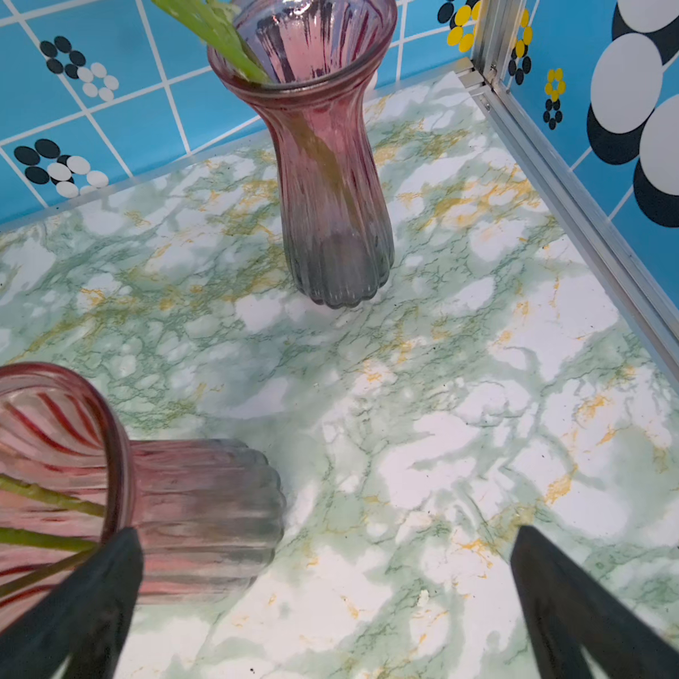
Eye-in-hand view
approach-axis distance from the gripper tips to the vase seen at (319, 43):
0.21 meters
